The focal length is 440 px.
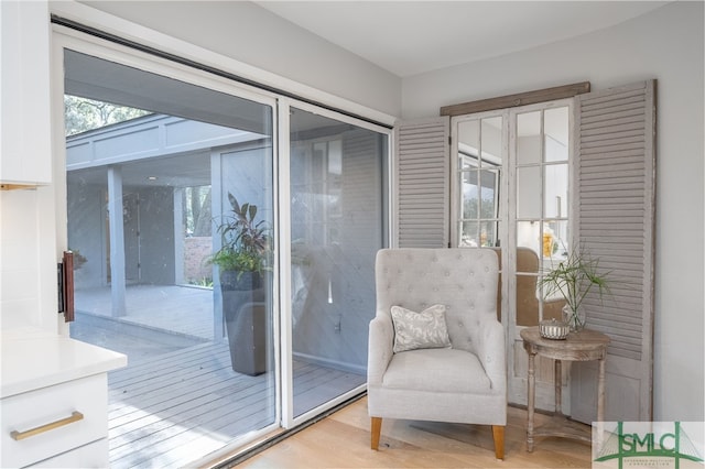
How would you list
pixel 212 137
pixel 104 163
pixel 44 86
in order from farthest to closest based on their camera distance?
pixel 212 137 → pixel 104 163 → pixel 44 86

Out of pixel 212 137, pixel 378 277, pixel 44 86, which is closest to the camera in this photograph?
pixel 44 86

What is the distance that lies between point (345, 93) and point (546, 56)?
54.9 inches

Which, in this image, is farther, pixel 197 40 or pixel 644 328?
pixel 644 328

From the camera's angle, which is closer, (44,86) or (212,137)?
(44,86)

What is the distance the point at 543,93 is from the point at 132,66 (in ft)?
8.12

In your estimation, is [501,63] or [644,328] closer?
[644,328]

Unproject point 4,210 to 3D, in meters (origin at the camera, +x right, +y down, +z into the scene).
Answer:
(-1.21, -0.08, 1.53)

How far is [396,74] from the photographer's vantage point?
11.7 feet

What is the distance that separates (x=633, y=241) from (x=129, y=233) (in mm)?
2707

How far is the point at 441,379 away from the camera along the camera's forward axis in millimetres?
2361

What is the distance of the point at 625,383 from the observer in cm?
262

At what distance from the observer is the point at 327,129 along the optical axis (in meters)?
3.08

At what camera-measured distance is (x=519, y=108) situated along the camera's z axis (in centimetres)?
308

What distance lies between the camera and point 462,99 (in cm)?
336

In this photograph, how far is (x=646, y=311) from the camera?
99.9 inches

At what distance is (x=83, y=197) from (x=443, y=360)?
1964 millimetres

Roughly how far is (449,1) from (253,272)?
1886 millimetres

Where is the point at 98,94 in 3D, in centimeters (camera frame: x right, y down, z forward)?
(-107, -59, 187)

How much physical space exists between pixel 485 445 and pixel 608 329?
3.36 feet

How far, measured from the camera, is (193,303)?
7.48ft

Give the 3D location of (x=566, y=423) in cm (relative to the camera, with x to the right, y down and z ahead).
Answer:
(125, 110, 258)

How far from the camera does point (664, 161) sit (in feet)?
8.25
